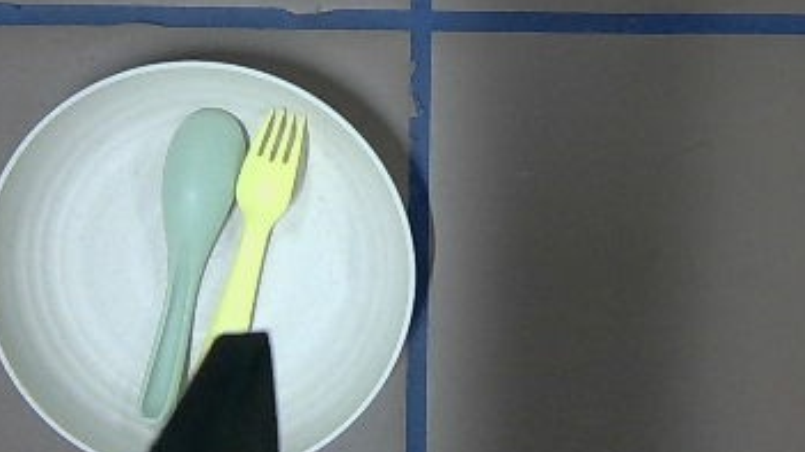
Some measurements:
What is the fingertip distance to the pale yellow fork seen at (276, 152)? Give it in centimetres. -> 35.3cm.
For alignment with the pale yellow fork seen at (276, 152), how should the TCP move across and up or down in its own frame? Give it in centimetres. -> Left by 12.8cm and down by 5.4cm.
